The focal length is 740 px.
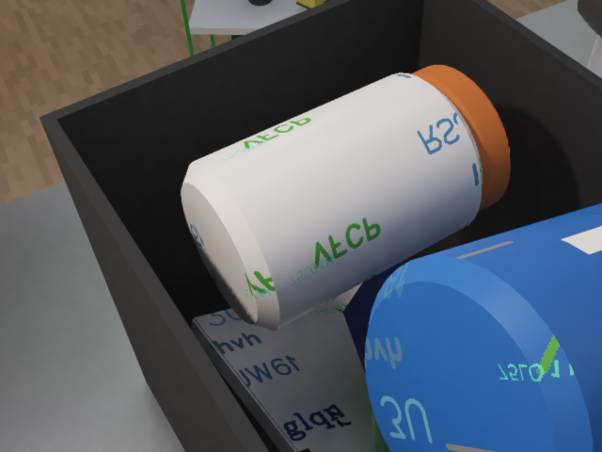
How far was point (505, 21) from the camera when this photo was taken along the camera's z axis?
0.33m

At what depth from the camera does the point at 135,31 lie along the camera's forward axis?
2.08 m

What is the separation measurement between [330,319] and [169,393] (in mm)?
107

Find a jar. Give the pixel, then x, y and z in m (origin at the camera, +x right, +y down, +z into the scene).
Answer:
(344, 191), at (0.016, -0.012, 0.266)

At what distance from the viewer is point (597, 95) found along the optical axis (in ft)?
0.98

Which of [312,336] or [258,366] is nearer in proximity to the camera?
[258,366]

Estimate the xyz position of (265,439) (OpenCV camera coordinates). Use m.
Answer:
(-0.021, 0.125, 0.435)

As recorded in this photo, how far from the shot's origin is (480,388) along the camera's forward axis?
193mm

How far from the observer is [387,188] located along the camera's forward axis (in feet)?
0.89

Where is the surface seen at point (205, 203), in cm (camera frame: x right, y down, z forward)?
(-3.5, -0.8, 26.8)

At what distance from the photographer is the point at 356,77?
38.1 centimetres

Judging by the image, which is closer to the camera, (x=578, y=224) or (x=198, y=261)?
(x=578, y=224)

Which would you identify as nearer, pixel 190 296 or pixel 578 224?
pixel 578 224

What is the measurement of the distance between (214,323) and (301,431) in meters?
0.09

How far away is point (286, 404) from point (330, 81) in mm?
160

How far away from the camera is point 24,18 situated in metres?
2.15

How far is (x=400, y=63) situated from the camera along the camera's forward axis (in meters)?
0.39

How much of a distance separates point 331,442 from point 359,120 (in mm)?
147
